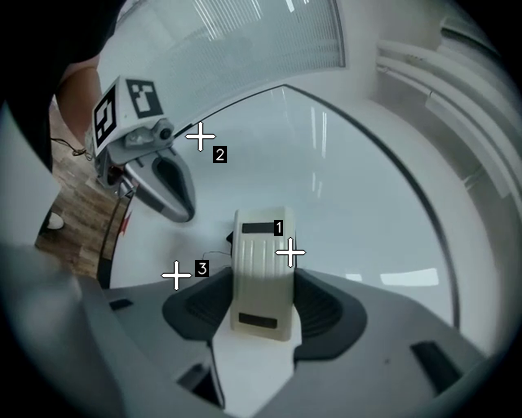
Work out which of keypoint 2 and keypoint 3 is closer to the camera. keypoint 3
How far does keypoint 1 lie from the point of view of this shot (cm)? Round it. The depth is 7 cm.
